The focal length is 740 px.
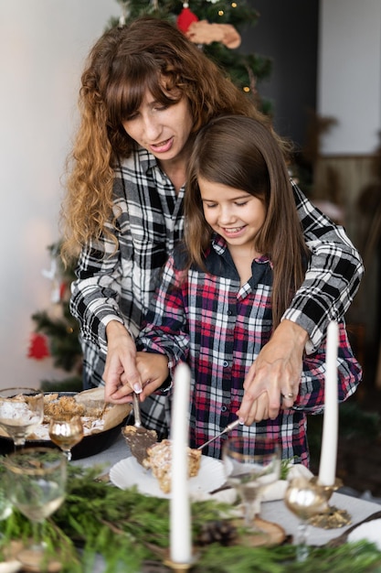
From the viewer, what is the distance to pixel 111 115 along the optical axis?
72.0 inches

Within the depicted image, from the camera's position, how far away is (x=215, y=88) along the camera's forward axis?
1896 mm

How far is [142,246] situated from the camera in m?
2.06

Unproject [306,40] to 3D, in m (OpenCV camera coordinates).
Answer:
(0.95, -2.00, 6.02)

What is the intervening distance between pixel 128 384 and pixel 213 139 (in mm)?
629

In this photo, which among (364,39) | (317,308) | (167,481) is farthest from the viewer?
(364,39)

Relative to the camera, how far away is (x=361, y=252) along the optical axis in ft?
20.7

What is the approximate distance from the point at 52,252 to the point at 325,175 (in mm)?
3786

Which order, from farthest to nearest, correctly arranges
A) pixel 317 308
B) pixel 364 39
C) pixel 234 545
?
pixel 364 39 → pixel 317 308 → pixel 234 545

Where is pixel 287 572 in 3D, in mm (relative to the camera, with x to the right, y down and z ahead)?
(131, 387, 999)

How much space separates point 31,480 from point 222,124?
104 centimetres

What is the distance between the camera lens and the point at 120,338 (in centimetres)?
176

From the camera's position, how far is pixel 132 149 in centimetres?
205

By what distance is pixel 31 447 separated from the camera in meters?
1.53

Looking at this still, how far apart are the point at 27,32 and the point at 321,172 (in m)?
3.91

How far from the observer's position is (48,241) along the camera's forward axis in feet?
11.0

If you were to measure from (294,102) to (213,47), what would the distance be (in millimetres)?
3215

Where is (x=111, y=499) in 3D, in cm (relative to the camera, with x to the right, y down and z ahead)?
(-13, 35, 121)

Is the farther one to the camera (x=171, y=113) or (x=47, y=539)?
(x=171, y=113)

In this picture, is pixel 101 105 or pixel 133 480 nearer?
pixel 133 480

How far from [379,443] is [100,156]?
3188 mm

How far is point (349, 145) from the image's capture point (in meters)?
6.46

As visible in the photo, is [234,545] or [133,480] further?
[133,480]
